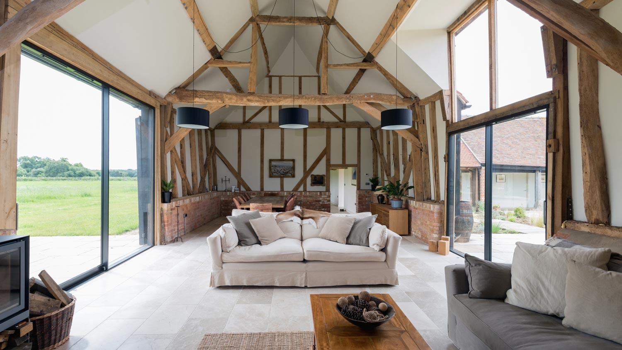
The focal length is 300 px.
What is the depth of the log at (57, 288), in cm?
268.6
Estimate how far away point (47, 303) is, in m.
2.537
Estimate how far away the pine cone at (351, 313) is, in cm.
208.2
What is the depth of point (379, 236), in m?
3.971
